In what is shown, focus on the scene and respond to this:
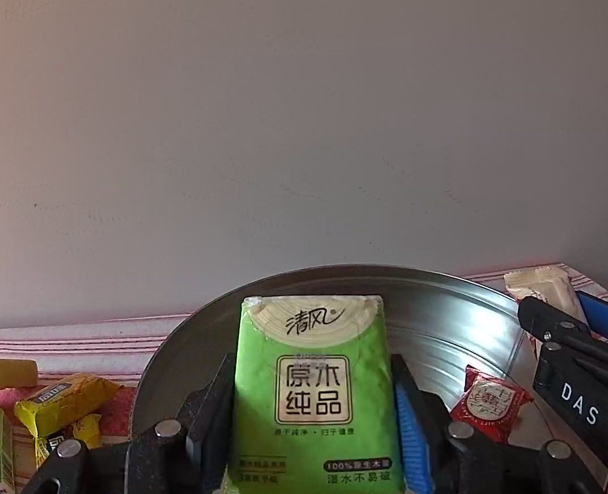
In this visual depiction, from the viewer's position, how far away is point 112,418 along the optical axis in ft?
0.701

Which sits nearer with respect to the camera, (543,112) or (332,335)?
(332,335)

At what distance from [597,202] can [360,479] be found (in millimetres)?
600

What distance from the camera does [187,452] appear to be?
68 millimetres

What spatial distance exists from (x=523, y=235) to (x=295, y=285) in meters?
0.344

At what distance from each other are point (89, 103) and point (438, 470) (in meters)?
0.363

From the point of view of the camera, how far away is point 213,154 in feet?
1.020

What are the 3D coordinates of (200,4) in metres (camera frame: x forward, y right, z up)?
(0.249, -0.093, 0.220)

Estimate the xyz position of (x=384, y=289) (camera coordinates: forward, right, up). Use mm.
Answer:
(283, 67, -35)

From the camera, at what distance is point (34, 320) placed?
34.0cm

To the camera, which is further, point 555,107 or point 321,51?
point 555,107

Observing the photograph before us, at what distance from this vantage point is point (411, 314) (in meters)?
0.273

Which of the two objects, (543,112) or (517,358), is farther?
(543,112)

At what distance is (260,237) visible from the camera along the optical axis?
1.155 feet

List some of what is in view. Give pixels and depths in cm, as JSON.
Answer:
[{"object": "green tissue pack", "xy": [313, 392], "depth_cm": 8.9}, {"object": "metal basin", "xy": [449, 302], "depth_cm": 25.8}]

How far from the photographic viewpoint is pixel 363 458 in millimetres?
78

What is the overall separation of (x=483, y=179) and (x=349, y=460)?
1.244 ft

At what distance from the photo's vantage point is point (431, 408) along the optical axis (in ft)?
0.266
